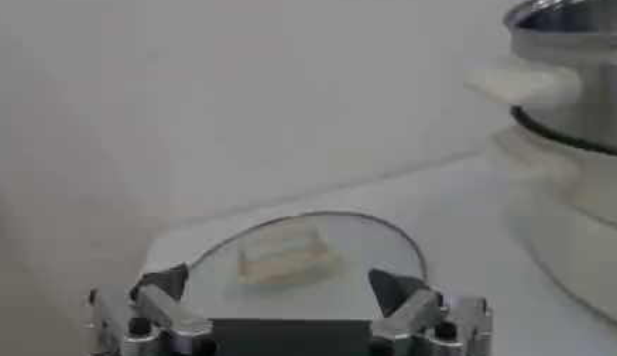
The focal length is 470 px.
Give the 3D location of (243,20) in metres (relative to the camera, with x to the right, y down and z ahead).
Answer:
(-0.084, -0.202, 0.584)

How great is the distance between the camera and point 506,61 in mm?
357

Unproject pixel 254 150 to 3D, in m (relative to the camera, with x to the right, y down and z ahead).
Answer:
(-0.078, -0.040, 0.660)

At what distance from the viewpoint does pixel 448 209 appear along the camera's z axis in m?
0.57

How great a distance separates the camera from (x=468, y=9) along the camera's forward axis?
0.59 meters

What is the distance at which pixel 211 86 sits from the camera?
618mm

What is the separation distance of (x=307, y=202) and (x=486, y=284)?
288 millimetres

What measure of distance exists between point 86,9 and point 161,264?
35.3 cm

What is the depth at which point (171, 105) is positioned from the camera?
626 millimetres

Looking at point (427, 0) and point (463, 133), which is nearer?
point (427, 0)

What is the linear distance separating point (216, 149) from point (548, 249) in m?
0.42

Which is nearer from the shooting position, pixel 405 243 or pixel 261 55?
pixel 405 243

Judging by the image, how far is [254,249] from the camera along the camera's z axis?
1.661 ft

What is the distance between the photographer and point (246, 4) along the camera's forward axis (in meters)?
0.58

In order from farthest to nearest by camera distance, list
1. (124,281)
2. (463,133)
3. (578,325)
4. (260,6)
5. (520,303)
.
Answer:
1. (124,281)
2. (463,133)
3. (260,6)
4. (520,303)
5. (578,325)

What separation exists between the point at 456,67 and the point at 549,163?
0.31 m

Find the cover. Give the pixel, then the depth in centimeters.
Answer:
[373, 239], 55.3 centimeters

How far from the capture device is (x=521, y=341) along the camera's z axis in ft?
1.25
